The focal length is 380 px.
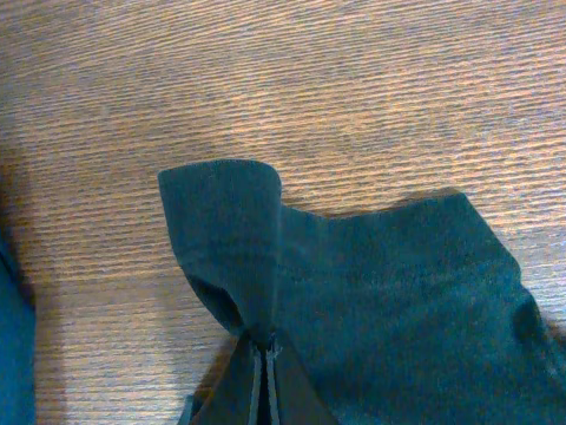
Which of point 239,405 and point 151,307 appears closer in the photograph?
point 239,405

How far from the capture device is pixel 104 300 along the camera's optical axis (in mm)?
147

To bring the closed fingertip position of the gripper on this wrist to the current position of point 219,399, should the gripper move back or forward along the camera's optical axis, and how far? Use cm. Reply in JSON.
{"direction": "back", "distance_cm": 3.4}

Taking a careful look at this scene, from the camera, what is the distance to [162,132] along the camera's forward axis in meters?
0.148

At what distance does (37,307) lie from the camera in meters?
0.150

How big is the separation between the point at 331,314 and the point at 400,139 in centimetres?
6.7

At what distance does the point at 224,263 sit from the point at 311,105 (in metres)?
0.066

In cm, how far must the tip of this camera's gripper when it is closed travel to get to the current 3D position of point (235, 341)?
4.9

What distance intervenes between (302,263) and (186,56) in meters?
0.092

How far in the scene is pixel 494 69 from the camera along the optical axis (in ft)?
0.443

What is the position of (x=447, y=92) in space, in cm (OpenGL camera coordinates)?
(5.8, 4.2, -13.7)

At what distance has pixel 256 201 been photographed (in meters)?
0.140

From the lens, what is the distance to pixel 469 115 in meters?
0.135

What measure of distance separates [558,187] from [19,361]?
20.2 cm

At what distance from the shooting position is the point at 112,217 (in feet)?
0.488

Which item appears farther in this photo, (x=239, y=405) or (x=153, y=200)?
(x=153, y=200)

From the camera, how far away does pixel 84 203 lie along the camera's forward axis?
0.493ft

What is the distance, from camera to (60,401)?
0.147 m

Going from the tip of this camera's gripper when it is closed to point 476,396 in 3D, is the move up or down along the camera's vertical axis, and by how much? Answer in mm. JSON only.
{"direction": "down", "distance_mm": 27}

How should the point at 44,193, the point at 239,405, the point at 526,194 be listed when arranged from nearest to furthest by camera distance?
1. the point at 239,405
2. the point at 526,194
3. the point at 44,193

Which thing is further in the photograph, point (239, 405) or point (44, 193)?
point (44, 193)

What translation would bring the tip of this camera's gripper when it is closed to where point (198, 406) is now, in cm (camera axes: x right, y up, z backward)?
(-2.7, -3.9, -4.6)

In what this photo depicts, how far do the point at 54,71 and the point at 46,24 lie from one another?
2.1cm

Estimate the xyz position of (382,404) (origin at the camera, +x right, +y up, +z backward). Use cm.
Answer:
(3.4, -6.6, -13.2)

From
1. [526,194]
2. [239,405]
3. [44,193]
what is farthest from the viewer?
[44,193]

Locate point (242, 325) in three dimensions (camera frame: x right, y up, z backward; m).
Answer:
(-0.015, -0.041, -0.138)

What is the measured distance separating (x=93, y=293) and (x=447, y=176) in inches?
5.51
